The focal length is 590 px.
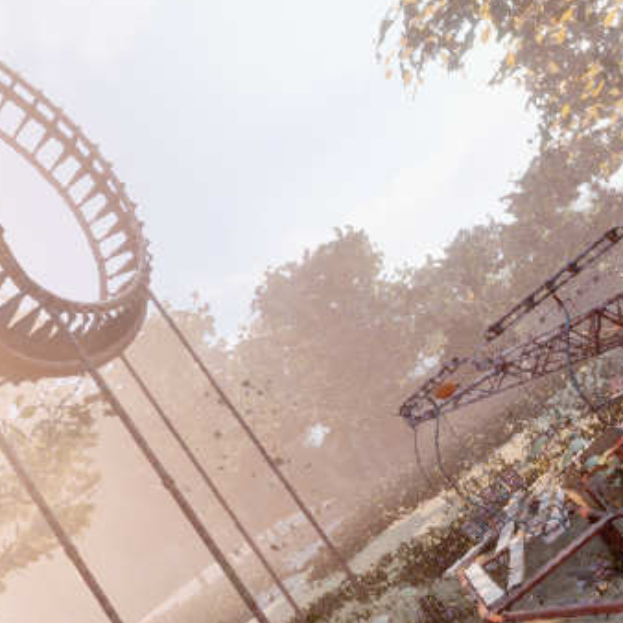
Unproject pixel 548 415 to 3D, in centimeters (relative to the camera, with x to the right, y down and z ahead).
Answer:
(1054, 482, 2614)

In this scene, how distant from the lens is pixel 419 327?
214ft

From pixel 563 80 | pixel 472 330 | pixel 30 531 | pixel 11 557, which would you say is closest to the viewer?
pixel 11 557

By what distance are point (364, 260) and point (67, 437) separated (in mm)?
50171

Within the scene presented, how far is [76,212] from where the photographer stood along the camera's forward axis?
73.8ft

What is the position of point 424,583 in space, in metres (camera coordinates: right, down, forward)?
(2.69, 6.46, 13.08)

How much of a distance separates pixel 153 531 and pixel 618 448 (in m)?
54.2

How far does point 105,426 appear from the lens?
62277mm

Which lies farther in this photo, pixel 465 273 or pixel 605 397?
pixel 465 273

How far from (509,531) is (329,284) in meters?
57.0

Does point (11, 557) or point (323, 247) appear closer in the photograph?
point (11, 557)

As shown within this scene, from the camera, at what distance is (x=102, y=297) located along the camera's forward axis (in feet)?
67.3

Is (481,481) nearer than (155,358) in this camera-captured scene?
Yes

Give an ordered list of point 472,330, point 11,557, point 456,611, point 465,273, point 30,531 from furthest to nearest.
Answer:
1. point 465,273
2. point 472,330
3. point 30,531
4. point 11,557
5. point 456,611

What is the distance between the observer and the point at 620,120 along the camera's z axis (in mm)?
60514

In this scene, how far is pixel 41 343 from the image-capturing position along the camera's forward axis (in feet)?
36.3

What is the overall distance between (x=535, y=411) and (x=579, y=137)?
38611 millimetres

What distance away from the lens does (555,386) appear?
113ft

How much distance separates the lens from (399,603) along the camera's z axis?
44.6 feet

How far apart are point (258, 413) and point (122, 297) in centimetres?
6173

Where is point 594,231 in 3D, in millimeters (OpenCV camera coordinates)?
(29214, -7555, 64406)

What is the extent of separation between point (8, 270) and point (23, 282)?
0.79 metres

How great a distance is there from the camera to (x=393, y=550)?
72.5 feet
